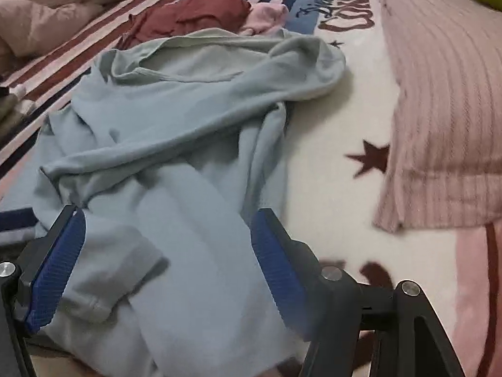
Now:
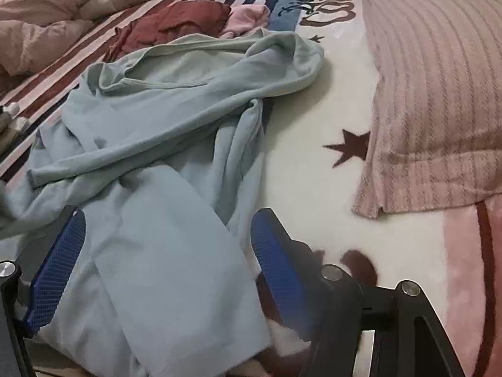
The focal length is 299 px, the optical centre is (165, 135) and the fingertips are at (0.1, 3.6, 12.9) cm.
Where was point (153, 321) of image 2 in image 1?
[174, 326]
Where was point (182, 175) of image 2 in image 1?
[203, 176]
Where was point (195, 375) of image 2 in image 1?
out of view
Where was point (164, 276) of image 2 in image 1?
[186, 281]
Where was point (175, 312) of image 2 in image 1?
[197, 319]
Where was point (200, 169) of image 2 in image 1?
[221, 169]
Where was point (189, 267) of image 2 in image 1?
[213, 273]
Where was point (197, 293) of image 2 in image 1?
[221, 301]
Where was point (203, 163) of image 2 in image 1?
[225, 163]
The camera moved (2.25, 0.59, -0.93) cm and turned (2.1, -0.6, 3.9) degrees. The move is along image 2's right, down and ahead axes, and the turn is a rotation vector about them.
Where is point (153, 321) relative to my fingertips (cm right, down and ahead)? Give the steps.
Same point in image 1: (174, 326)
Lens distortion: too large to triangulate
Estimated depth: about 15.8 cm
Right of the camera: about -0.8 cm
Down from the camera: about 11.4 cm
From the fingertips = (right, down, depth) - fingertips = (-0.8, 11.4, 15.8) - (0.1, 3.6, 12.9) = (-0.9, 7.8, 2.9) cm
Between the fingers? no
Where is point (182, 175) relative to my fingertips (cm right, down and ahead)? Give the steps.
Same point in image 1: (203, 176)
Lens distortion: small
Without the rotation = (203, 176) rotated by (-2.1, 0.6, -3.9) degrees = (210, 184)
Shift in x = 210 - 182 = 28 px
Pixels from centre = 210 - 165 = 45 px
Depth = (focal length * move right - pixels from centre * move ahead) / shift = (299 * 2.25 - 45 * (-0.93)) / 28 = (672.75 - (-41.85)) / 28 = 714.6 / 28 = 25.5 cm
Right of the camera = (x - centre x) * depth / focal length = (182 - 165) * 25.5 / 299 = 1.4 cm
Down from the camera = (y - centre y) * depth / focal length = (175 - 135) * 25.5 / 299 = 3.4 cm
From the fingertips = (right, down, depth) - fingertips = (1.4, 3.4, 25.5) - (0.1, 3.6, 12.9) = (1.3, -0.2, 12.6) cm
Between the fingers? no
